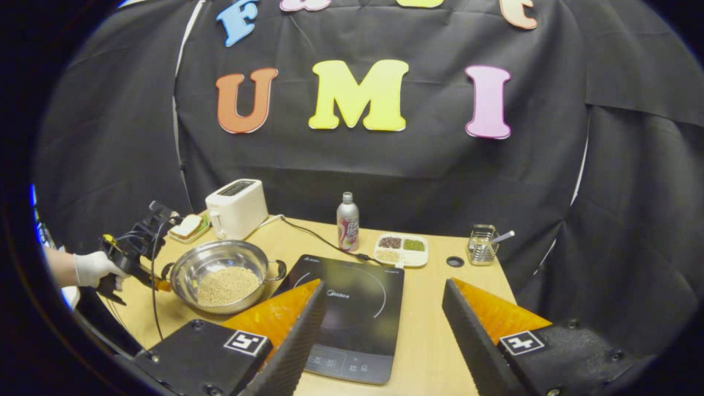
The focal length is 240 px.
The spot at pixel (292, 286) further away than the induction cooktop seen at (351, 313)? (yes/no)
Yes

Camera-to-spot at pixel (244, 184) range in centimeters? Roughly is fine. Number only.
79

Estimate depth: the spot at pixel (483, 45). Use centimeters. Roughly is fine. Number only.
57

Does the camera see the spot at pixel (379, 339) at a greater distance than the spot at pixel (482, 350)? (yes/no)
Yes

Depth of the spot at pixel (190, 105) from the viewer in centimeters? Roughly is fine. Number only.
86

